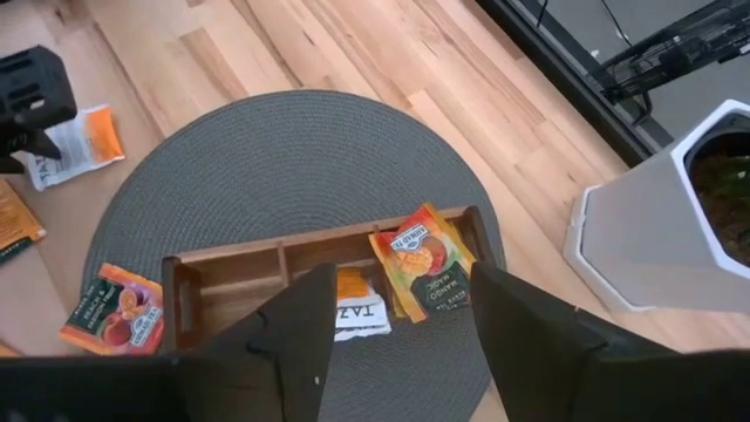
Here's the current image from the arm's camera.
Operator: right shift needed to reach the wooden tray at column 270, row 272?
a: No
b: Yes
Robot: a
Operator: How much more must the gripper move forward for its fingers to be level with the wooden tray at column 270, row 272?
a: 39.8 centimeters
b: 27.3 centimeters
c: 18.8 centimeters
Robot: c
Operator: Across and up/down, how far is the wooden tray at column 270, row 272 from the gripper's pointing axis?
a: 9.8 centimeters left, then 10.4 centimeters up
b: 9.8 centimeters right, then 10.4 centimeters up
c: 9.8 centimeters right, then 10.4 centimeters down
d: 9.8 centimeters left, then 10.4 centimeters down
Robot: d
